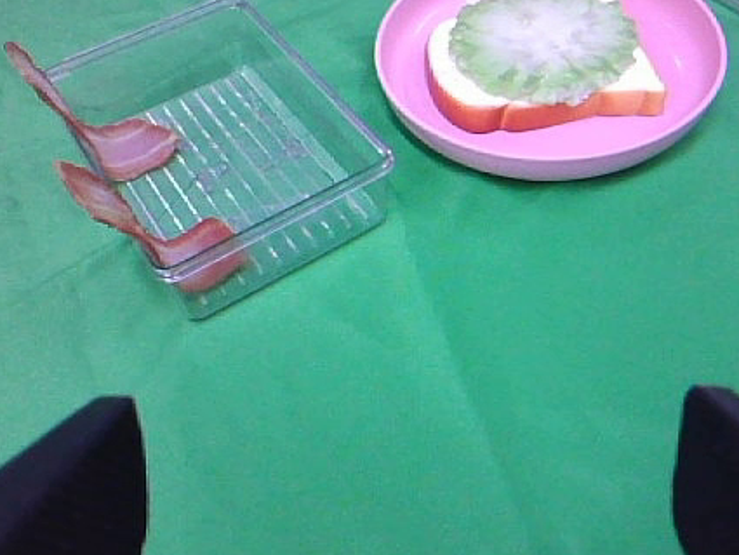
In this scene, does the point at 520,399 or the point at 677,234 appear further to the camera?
the point at 677,234

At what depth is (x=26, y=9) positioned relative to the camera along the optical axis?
2.084 feet

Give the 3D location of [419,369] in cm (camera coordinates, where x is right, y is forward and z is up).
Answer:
(2.5, 41.9, -4.5)

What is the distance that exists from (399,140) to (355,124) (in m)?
0.063

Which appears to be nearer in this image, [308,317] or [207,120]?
[308,317]

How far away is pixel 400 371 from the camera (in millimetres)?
419

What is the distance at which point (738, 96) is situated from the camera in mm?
512

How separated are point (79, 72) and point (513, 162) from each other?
10.50 inches

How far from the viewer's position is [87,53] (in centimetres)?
51.9

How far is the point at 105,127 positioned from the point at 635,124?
12.77 inches

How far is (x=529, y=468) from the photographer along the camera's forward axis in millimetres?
383

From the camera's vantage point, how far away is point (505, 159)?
46.5cm

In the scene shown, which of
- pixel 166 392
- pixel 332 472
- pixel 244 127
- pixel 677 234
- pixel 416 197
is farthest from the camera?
pixel 244 127

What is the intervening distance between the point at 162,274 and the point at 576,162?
8.82 inches

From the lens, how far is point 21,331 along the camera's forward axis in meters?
0.457

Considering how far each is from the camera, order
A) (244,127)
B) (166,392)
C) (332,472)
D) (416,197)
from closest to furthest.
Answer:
(332,472)
(166,392)
(416,197)
(244,127)

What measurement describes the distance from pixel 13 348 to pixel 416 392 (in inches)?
8.17

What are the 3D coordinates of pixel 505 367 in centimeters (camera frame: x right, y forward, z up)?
(6.6, 41.5, -4.4)

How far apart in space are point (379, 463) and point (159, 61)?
299mm

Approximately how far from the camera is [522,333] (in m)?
0.425

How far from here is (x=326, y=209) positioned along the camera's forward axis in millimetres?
442

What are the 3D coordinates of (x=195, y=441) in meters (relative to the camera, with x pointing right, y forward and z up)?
(-0.080, 0.408, -0.075)

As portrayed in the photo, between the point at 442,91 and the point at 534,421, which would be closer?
the point at 534,421
